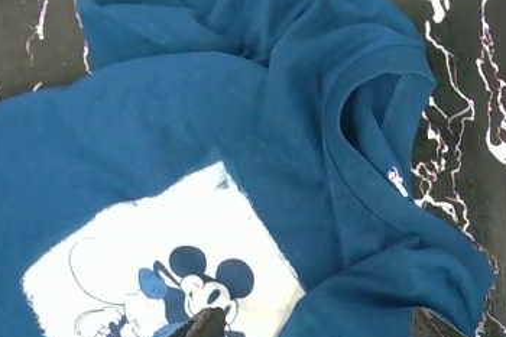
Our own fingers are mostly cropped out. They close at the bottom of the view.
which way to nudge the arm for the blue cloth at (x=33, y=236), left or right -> Left
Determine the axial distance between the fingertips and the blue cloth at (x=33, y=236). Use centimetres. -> 18 centimetres
